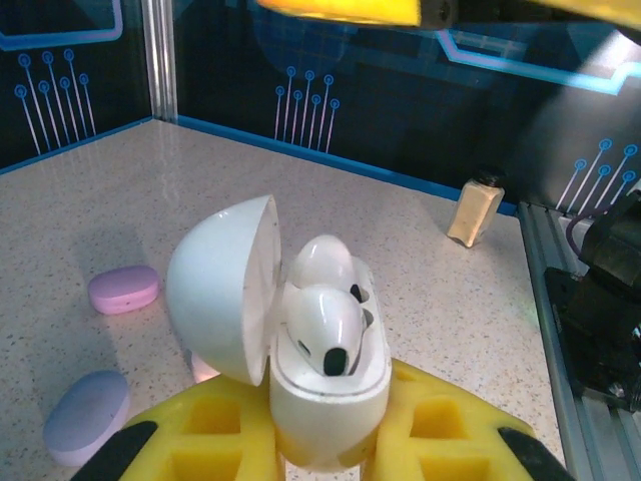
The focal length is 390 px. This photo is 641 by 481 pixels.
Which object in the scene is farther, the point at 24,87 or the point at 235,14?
the point at 235,14

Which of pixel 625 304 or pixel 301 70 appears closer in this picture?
pixel 625 304

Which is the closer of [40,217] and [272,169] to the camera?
[40,217]

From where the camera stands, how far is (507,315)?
0.43 m

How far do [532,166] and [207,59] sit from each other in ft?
2.06

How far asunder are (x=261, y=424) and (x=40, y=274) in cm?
41.9

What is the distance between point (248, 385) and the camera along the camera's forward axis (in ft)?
0.23

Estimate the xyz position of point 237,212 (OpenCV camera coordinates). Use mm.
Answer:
(-14, -5, 68)

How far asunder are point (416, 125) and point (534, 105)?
0.19m

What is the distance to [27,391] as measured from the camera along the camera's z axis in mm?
283

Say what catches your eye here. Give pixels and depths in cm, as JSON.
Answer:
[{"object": "open white plastic charging case", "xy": [326, 406], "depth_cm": 5.5}]

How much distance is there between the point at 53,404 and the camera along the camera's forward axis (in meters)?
0.28

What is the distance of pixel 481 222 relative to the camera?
0.51 meters

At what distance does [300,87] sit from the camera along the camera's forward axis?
2.365 feet

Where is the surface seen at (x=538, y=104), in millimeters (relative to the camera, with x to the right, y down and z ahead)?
(342, -212, 607)

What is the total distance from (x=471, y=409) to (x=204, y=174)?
1.941ft

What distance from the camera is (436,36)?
60.7cm

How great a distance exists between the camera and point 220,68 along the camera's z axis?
755mm
